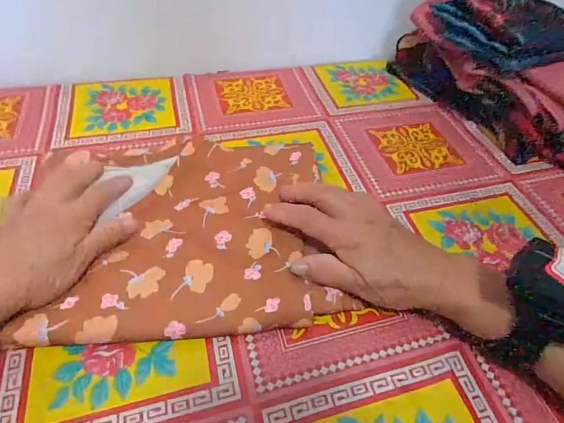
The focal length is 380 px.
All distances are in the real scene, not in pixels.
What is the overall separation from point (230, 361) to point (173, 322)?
49 millimetres

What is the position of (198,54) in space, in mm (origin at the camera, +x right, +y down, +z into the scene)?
(-149, -280, 686)

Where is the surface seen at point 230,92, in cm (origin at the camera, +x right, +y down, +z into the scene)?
(-6.7, -15.6, 50.2)

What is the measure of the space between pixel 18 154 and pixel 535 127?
1.809 ft

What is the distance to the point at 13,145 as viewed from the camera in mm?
418

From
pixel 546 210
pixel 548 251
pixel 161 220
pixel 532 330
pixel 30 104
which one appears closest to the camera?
pixel 548 251

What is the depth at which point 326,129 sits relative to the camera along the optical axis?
45.6 cm

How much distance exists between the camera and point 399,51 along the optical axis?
0.539 metres

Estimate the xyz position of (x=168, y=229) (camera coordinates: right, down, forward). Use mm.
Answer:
(-97, 16, 333)

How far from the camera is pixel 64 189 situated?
0.343 metres

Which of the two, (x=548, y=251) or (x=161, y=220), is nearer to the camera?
(x=548, y=251)

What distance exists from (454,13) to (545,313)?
37.1 centimetres

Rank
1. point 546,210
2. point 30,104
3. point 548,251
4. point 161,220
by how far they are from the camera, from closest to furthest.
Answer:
point 548,251 → point 161,220 → point 546,210 → point 30,104

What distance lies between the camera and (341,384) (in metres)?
0.263

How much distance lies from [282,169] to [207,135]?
11.5cm

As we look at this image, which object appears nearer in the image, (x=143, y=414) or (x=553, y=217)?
(x=143, y=414)

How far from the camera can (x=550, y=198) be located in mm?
394

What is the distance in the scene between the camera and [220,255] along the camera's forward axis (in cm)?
31.1

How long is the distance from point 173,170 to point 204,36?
16.33 inches

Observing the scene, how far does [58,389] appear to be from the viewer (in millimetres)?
259

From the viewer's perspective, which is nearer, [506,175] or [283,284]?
[283,284]

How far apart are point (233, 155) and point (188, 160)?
0.044 meters

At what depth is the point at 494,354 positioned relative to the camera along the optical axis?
0.271 metres
